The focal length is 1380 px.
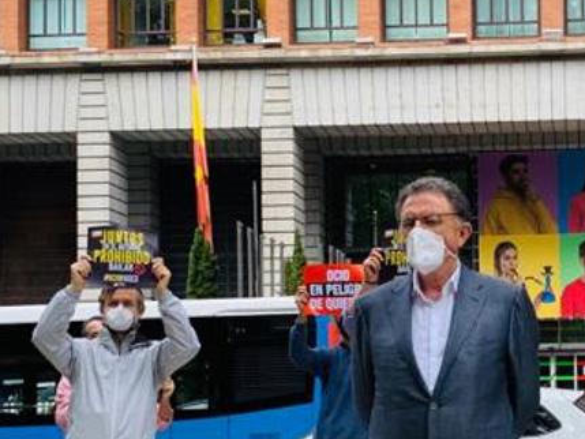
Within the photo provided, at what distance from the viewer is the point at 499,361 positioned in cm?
470

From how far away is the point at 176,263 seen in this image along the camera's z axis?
40.2 metres

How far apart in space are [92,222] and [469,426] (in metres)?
32.8

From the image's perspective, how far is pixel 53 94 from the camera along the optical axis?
122 ft

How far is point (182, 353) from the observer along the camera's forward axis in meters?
7.37

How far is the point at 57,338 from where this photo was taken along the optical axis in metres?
7.28

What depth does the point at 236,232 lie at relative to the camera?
39959 millimetres

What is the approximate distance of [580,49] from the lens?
113 feet

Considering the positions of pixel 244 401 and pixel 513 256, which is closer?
pixel 244 401

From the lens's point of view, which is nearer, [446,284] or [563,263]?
[446,284]

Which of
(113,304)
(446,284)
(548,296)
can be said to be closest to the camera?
(446,284)

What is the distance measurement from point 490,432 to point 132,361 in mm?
3154

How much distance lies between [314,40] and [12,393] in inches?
651

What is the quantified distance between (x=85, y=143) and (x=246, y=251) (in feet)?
16.4

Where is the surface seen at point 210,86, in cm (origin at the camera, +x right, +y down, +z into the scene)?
(-206, -343, 3661)

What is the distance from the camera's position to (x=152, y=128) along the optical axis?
120ft

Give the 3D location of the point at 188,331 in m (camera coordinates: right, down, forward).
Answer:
(-0.53, 0.59, 7.32)

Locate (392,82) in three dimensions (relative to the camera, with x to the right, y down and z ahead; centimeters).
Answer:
(257, -354, 3578)

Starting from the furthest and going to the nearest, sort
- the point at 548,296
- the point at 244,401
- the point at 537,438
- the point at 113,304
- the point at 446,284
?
the point at 548,296, the point at 244,401, the point at 537,438, the point at 113,304, the point at 446,284

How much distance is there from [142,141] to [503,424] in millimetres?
33739

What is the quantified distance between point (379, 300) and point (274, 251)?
103 feet

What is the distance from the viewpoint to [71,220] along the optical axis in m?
41.3

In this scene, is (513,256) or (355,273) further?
(513,256)
